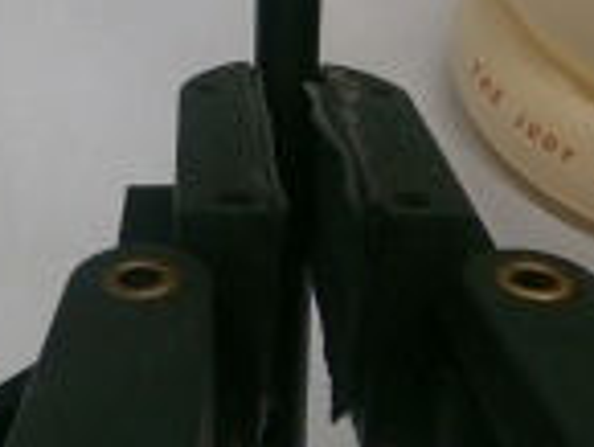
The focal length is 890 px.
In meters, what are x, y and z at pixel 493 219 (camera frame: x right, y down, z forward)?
(0.042, -0.001, 0.199)

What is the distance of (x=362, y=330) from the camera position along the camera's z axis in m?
0.079

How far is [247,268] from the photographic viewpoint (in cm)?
7.7

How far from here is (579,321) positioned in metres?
0.069

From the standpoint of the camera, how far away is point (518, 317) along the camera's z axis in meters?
0.069

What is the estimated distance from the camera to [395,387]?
81 millimetres

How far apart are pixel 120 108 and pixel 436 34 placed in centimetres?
8.8

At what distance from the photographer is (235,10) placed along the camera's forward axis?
0.236m

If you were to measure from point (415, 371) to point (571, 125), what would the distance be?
0.112 meters

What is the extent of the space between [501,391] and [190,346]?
0.022 metres

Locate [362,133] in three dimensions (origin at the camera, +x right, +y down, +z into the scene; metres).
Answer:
(0.006, -0.009, 0.086)

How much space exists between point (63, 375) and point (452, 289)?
33 mm

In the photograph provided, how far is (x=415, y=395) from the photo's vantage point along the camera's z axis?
8.1cm

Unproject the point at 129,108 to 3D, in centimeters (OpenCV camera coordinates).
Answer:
(-4.0, -2.7, 20.8)

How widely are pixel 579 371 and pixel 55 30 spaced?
189 millimetres

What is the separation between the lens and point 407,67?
0.749ft

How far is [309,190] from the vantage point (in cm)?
9.6

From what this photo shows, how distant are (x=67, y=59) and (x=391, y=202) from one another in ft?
0.523
